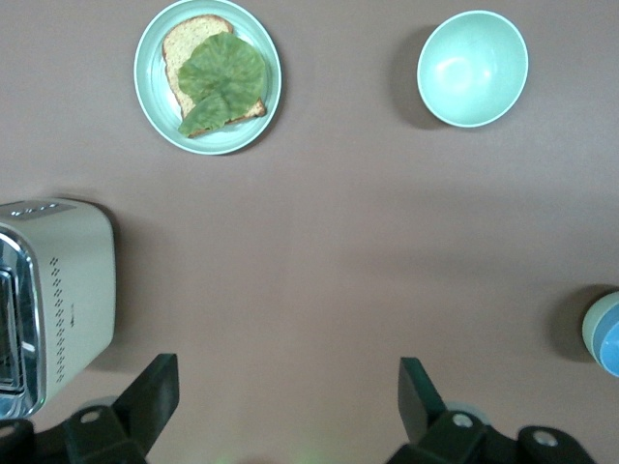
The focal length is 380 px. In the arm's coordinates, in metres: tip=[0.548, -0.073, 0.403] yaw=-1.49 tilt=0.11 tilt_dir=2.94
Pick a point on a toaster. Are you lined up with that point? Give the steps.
Toaster: pixel (60, 289)
Going straight down, the gripper lands at: (314, 224)
Gap right in the image ≈ -0.305 m
Gap up in the image ≈ -0.053 m
Image right, in the arm's axes = (cos(yaw), sin(yaw)) = (cos(-1.49), sin(-1.49)) = (0.081, -0.997)
Image up, in the arm's axes = (-sin(yaw), cos(yaw)) = (0.997, 0.081)
Move = gap right · image right + gap up · image up = -0.305 · (0.081, -0.997) + (-0.053) · (0.997, 0.081) = (-0.078, 0.300) m
Target = tip + move = (0.548, -0.073) + (-0.078, 0.300) = (0.470, 0.227) m
Distance to move = √((-0.078)² + 0.300²) = 0.310 m
Lined up (within 0.02 m)? 0.310 ≥ 0.02, so no
